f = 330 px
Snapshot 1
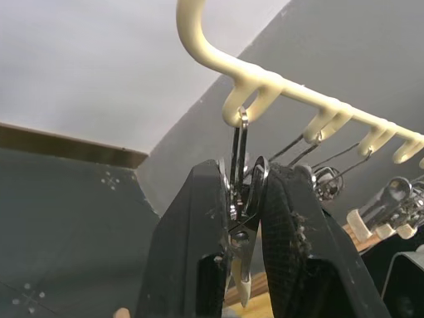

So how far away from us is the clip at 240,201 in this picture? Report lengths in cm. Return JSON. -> {"estimate_cm": 9.4}
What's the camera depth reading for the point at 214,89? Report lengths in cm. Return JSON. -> {"estimate_cm": 100.2}
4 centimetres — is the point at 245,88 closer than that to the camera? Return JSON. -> {"estimate": false}
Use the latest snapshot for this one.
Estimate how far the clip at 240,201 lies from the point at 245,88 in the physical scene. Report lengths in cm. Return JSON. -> {"estimate_cm": 3.3}
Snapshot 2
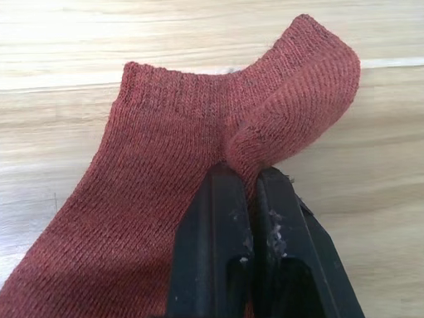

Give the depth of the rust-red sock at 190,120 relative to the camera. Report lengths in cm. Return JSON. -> {"estimate_cm": 10.7}
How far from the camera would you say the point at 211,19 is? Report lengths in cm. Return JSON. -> {"estimate_cm": 14.6}
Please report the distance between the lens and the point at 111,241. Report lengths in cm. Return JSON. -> {"estimate_cm": 8.5}
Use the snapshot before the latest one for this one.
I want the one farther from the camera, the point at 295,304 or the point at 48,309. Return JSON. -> {"estimate": "point at 48,309"}
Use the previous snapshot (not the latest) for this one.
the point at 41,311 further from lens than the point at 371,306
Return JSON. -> {"estimate": true}
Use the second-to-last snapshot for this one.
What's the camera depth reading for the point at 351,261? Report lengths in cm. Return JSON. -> {"estimate_cm": 6.4}
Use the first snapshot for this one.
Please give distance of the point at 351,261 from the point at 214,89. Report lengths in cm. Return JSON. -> {"estimate_cm": 96.6}
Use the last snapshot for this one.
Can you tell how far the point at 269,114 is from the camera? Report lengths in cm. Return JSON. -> {"estimate_cm": 8.6}
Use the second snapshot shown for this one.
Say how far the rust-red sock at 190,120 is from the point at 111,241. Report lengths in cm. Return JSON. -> {"estimate_cm": 4.5}
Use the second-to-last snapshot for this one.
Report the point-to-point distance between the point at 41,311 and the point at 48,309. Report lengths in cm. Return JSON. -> {"estimate_cm": 1.8}
